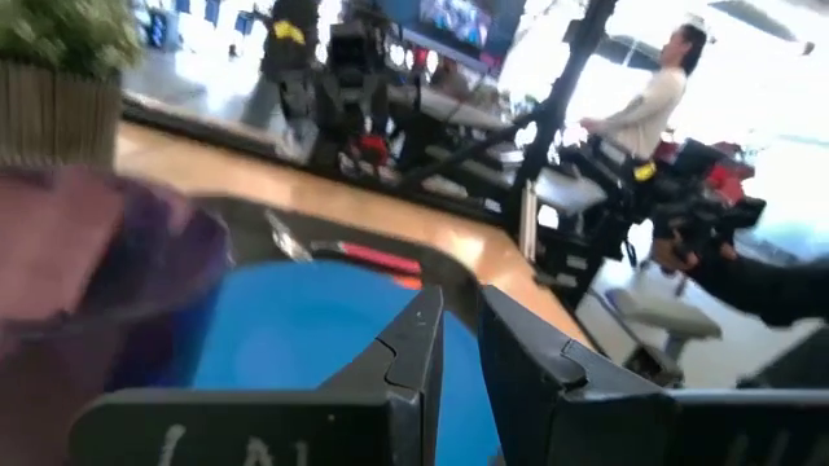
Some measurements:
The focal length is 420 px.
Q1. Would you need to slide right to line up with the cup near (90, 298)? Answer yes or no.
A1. No

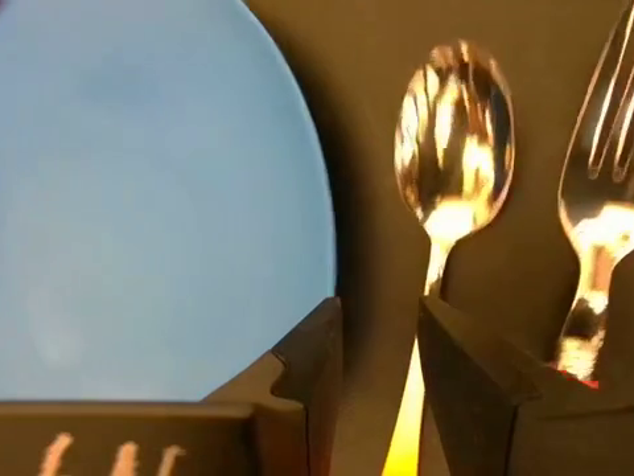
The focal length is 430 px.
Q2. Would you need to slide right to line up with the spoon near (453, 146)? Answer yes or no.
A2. Yes

